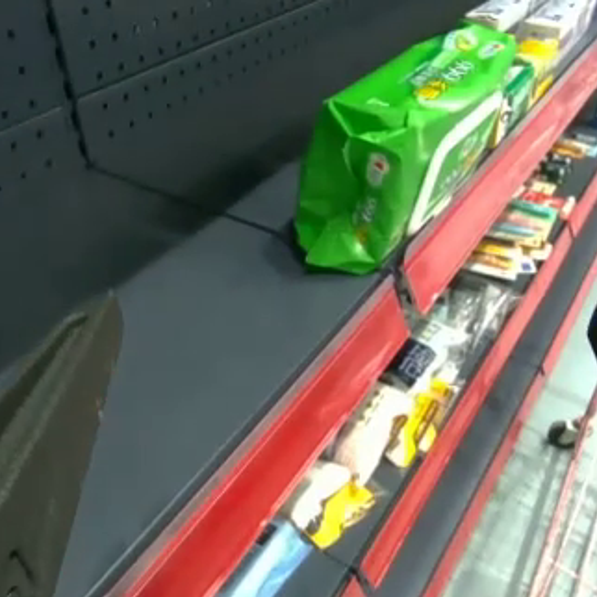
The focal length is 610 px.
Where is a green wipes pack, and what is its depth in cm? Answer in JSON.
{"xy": [403, 128], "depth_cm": 33.1}
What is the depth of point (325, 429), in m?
0.356
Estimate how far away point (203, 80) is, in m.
0.618
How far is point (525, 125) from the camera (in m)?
0.568
